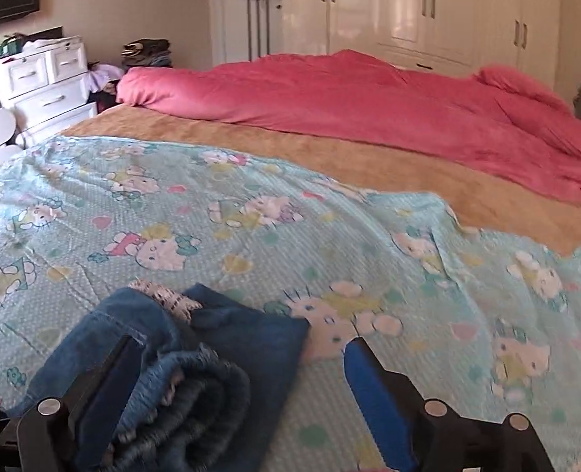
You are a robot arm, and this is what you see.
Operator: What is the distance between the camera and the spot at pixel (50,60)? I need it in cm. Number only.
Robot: 111.5
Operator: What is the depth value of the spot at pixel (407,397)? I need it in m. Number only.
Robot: 0.080
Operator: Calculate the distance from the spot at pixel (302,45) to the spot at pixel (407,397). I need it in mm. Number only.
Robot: 2841
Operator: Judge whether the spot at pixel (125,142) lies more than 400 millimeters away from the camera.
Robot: yes
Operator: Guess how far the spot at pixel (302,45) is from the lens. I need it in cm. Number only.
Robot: 239.1
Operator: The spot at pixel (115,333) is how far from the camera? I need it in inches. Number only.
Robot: 8.4
